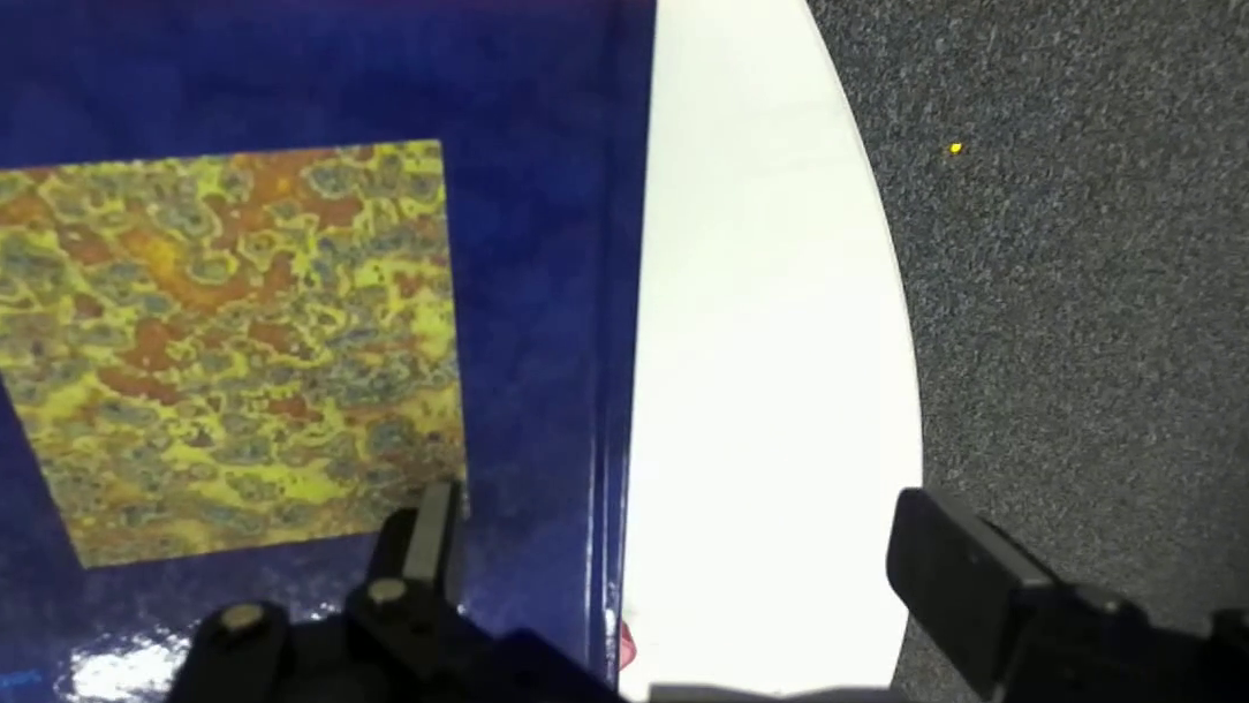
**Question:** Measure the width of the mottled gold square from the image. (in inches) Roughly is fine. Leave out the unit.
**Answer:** 3

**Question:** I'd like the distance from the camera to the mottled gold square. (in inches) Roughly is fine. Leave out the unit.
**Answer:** 5

